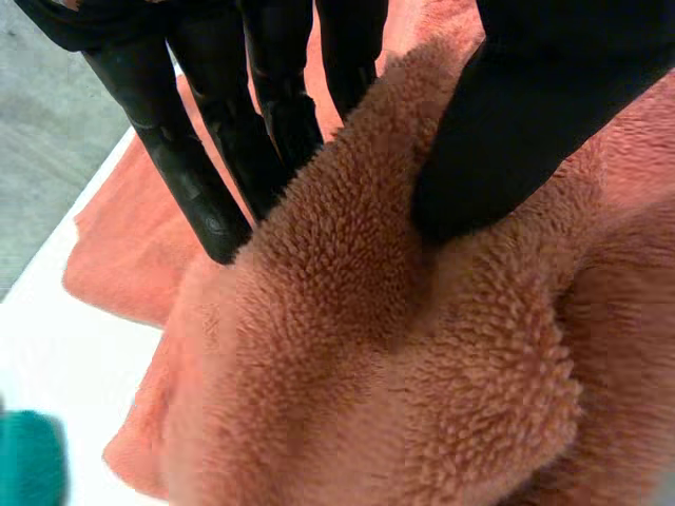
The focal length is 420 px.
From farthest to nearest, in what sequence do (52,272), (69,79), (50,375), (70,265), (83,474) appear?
(69,79), (52,272), (70,265), (50,375), (83,474)

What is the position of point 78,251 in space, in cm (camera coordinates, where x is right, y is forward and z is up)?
(-23.7, 37.4, 0.5)

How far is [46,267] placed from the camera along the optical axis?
1.513 ft

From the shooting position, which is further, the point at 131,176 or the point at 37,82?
the point at 37,82

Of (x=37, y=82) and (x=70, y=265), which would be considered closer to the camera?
(x=70, y=265)

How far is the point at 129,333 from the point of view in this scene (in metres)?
0.262

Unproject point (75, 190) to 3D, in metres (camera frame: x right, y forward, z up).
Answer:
(-0.347, 0.542, 0.088)

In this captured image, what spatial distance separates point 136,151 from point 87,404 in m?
0.282

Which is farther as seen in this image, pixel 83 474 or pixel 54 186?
pixel 54 186

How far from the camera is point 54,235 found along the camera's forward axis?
51.8 centimetres

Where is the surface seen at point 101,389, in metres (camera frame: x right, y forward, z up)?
(-0.142, 0.246, -0.080)

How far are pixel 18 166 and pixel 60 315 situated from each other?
0.264m

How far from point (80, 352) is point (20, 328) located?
0.172 metres

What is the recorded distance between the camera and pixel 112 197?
0.408 meters

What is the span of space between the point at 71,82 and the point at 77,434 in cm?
47.0

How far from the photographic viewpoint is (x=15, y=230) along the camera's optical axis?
504 mm

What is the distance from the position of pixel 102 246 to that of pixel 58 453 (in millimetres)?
175

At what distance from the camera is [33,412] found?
253mm

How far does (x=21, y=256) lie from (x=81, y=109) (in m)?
0.203

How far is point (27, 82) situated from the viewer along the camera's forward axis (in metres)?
0.491

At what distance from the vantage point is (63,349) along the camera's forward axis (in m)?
0.308

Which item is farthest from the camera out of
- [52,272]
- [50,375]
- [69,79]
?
[69,79]

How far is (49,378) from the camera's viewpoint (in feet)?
0.975
